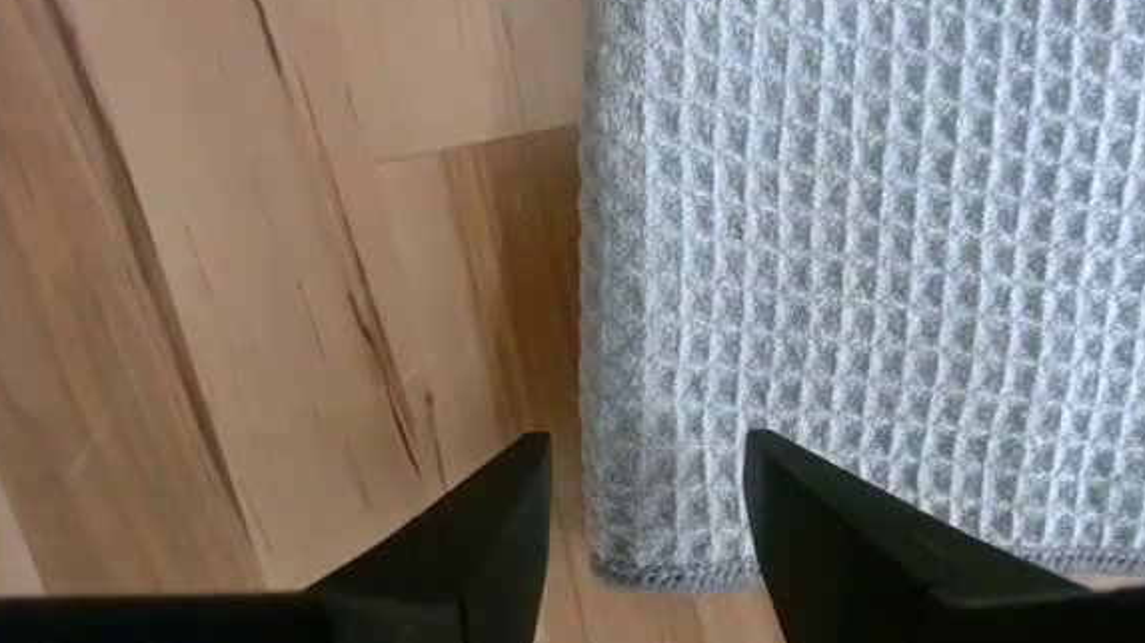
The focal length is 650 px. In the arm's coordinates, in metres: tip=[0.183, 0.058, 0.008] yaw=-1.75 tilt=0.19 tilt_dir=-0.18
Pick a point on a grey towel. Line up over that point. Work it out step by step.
Grey towel: at (904, 164)
Where the gripper would land: (646, 429)
Offset right in the image ≈ 0.050 m
Offset up in the image ≈ 0.051 m
Image right, in the arm's axes = (cos(yaw), sin(yaw)) = (cos(-1.75), sin(-1.75)) = (-0.178, -0.984)
Image up, in the arm's axes = (-sin(yaw), cos(yaw)) = (0.984, -0.178)
Move = offset right · image right + offset up · image up = 0.050 · (-0.178, -0.984) + 0.051 · (0.984, -0.178) = (0.041, -0.058) m
Goal = tip + move = (0.183, 0.058) + (0.041, -0.058) = (0.224, 0.000) m
Length of the move = √(0.041² + (-0.058)²) = 0.071 m
Lined up to begin with (within 0.02 m)? 0.071 ≥ 0.02, so no
